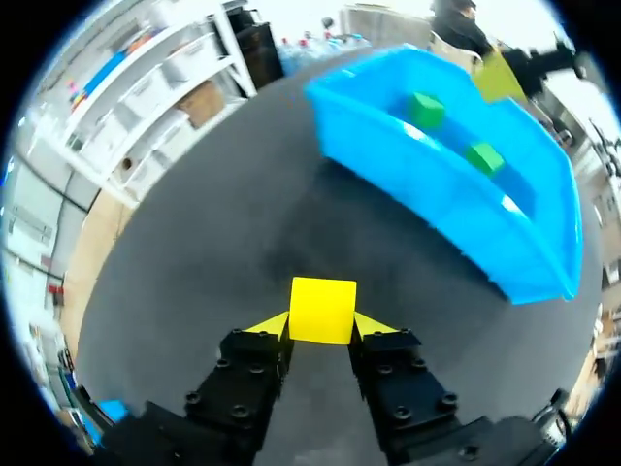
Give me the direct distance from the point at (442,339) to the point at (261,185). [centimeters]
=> 19.7cm
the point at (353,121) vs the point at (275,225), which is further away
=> The point at (275,225)
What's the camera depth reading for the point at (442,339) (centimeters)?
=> 11.6cm
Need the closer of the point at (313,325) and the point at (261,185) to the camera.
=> The point at (313,325)
